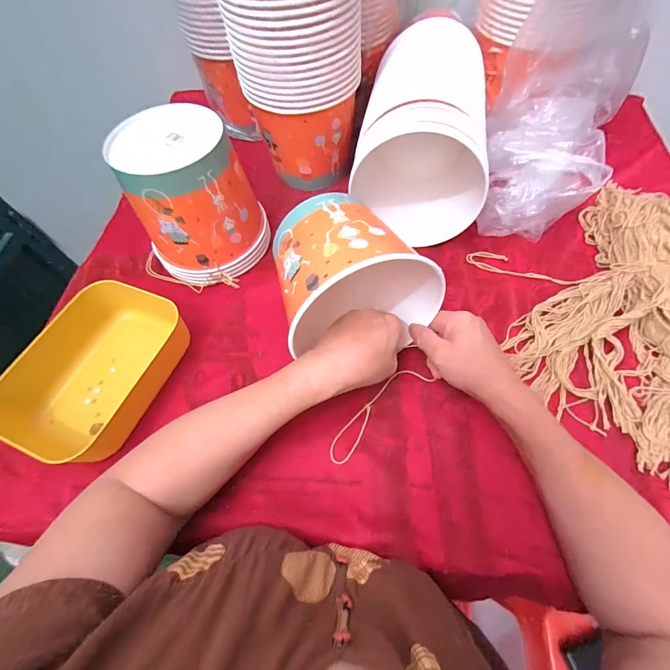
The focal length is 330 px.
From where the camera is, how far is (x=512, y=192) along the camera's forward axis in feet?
1.408

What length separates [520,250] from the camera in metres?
0.463

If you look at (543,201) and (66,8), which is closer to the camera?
(543,201)

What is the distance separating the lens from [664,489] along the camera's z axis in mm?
318

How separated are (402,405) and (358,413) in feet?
0.164

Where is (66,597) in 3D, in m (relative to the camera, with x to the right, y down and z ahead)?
(-0.148, 0.145, 0.180)

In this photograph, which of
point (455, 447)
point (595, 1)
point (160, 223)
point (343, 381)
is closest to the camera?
point (343, 381)

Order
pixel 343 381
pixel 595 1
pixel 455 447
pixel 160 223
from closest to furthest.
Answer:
pixel 343 381 → pixel 455 447 → pixel 160 223 → pixel 595 1

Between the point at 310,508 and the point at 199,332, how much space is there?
248 mm

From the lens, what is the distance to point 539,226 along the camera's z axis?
1.547 feet

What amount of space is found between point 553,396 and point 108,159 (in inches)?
21.71

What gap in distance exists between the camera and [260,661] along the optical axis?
174 mm

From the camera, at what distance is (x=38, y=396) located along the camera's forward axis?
0.367 m

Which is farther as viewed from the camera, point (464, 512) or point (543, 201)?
point (543, 201)

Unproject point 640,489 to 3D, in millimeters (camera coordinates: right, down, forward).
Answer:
(303, 153, 322)

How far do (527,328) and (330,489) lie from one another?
300mm

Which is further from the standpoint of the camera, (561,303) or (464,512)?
(561,303)

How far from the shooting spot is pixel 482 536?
11.94 inches

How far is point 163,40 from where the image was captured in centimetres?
60.8

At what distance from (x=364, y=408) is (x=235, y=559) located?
0.602 feet

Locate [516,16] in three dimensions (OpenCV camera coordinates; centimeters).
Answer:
(24.6, -43.1, 44.0)

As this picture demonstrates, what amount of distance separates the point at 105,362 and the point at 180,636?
13.05 inches

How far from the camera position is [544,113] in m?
0.424
